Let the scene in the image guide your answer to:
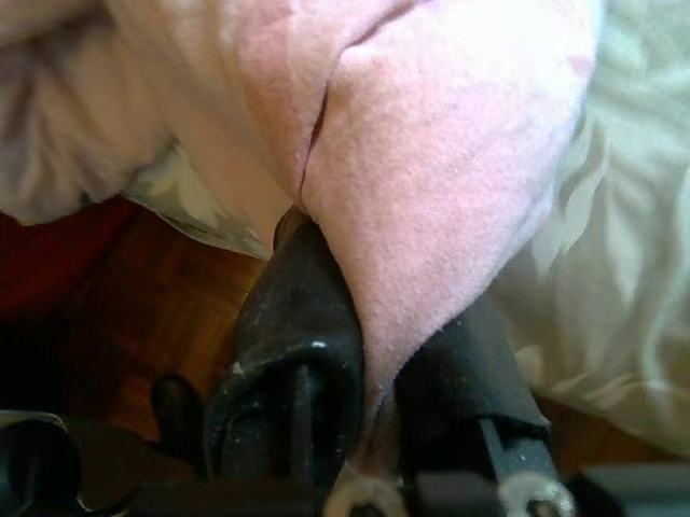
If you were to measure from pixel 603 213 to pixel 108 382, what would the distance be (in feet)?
2.795

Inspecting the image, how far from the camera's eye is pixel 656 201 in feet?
0.667

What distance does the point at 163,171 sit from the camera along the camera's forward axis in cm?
23.6

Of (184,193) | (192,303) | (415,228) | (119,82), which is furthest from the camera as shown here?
(192,303)

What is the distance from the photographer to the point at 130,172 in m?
0.235

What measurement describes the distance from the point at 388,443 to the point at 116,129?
214mm

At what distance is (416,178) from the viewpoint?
0.055m

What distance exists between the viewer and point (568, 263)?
21.0cm

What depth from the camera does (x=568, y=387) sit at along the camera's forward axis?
0.246 metres

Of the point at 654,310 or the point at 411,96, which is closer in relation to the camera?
the point at 411,96

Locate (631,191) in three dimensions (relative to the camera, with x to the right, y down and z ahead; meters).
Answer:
(0.140, -0.032, 0.205)

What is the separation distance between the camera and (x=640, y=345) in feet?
0.701

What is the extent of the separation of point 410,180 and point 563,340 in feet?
0.689

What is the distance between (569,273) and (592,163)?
5.5 centimetres

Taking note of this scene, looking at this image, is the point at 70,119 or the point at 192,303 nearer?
the point at 70,119

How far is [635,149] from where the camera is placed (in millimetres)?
205

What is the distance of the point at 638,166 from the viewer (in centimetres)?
20.4

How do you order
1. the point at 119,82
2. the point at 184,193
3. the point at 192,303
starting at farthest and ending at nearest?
the point at 192,303, the point at 184,193, the point at 119,82

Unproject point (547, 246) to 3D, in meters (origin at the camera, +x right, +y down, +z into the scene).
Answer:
(0.102, -0.006, 0.211)

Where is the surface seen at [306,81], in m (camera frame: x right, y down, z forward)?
(-0.005, -0.025, 0.061)

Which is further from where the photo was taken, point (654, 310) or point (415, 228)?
point (654, 310)

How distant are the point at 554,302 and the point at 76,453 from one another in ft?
1.182

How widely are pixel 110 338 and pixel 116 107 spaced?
28.07 inches
